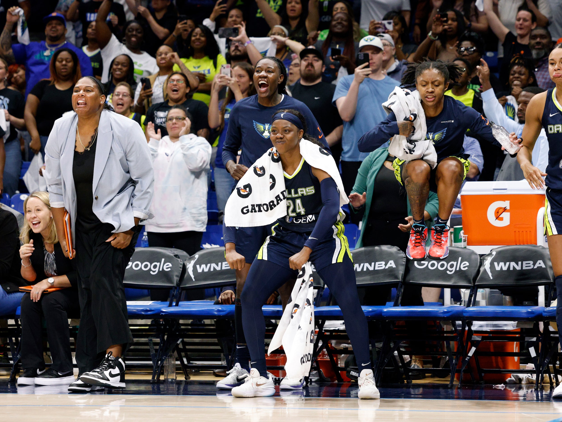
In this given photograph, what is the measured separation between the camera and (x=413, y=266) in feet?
40.7

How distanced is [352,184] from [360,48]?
1.43 meters

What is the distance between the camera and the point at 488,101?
14521 mm

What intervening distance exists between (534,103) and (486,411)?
2751 millimetres

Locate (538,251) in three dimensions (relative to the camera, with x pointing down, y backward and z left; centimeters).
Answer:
(32, -1189, -204)

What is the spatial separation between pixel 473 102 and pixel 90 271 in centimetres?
636

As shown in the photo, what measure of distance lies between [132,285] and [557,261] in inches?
183

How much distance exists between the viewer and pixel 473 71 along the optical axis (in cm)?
1695

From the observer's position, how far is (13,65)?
71.3 feet

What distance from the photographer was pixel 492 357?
12.3 metres

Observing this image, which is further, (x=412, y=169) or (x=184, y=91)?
(x=184, y=91)

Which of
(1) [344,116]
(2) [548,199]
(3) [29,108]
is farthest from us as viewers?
(3) [29,108]

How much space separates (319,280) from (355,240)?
118 inches

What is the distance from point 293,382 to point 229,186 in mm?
6661

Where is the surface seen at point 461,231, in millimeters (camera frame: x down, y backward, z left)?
(193, -14437, -1735)

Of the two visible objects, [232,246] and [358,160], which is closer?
[232,246]

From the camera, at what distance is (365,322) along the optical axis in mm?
9644

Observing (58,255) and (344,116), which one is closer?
(58,255)

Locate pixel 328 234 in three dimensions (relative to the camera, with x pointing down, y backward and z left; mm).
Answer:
(150, -9810, -307)

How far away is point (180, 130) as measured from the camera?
15.8 meters

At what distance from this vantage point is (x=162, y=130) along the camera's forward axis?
1717 centimetres

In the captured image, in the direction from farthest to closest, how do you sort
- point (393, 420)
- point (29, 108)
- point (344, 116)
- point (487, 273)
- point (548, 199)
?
point (29, 108), point (344, 116), point (487, 273), point (548, 199), point (393, 420)

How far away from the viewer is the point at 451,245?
1355cm
